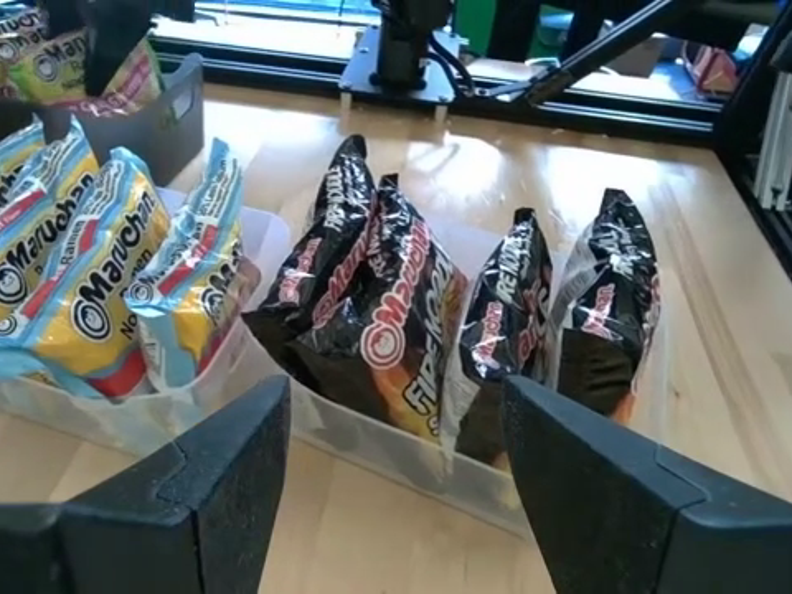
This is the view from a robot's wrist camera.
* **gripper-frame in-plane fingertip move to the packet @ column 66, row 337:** 13.1 centimeters to the left, then 3.8 centimeters down
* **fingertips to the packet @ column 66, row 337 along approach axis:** 11.5 centimeters
